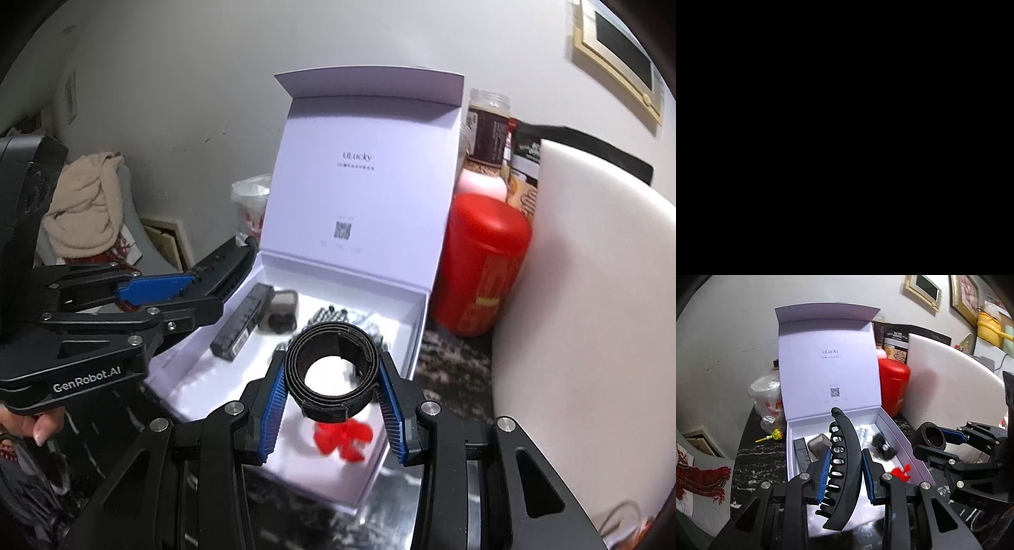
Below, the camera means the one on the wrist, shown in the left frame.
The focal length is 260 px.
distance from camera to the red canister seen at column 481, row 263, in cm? 22
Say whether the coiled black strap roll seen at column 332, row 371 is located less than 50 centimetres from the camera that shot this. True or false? True.
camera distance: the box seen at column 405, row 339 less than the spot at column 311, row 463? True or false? False.
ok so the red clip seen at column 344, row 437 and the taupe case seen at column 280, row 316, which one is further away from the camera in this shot taupe case
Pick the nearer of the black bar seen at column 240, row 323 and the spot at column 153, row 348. spot at column 153, row 348
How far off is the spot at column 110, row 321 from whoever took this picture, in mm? 85
